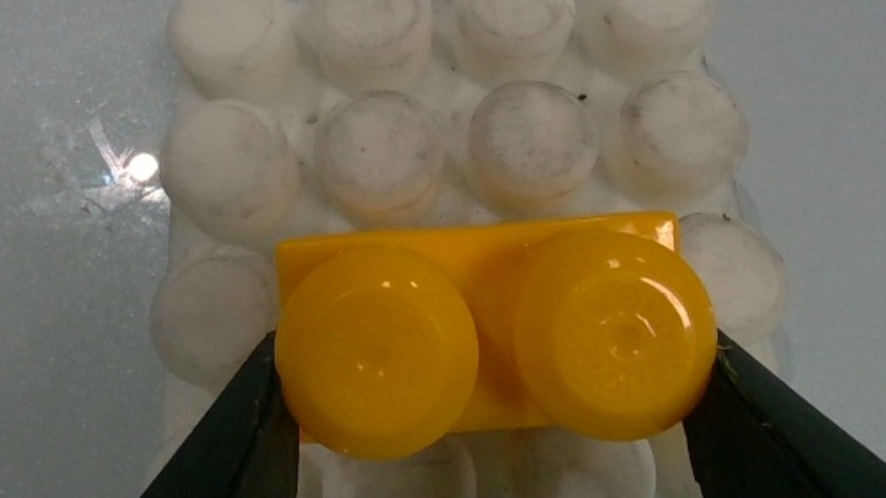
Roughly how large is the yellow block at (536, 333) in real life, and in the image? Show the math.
Actual size ≈ 5.1 cm
Edge pixels: (278, 351), (712, 321)
Apparent size = √((712 - 278)² + (351 - 321)²) = 435 px
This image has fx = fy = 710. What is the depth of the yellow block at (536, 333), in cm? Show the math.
Distance = focal length × actual size / apparent size = 710 × 5.1 / 435 = 8.3 cm
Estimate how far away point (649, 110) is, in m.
0.135
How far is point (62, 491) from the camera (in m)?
0.141
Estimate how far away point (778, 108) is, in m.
0.170
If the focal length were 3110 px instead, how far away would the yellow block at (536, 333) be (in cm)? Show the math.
Distance = focal length × actual size / apparent size = 3110 × 5.1 / 435 = 36.5 cm
